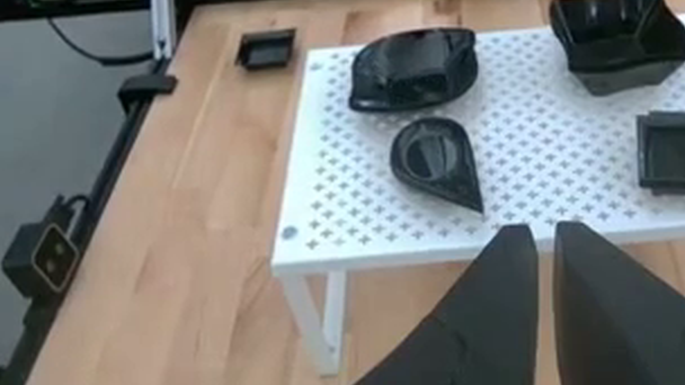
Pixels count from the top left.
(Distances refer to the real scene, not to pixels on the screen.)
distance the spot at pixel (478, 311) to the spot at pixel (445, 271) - 52.0 centimeters
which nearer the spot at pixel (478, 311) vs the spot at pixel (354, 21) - the spot at pixel (478, 311)
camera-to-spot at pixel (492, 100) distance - 51.0 centimeters
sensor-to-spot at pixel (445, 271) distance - 58.7 centimeters
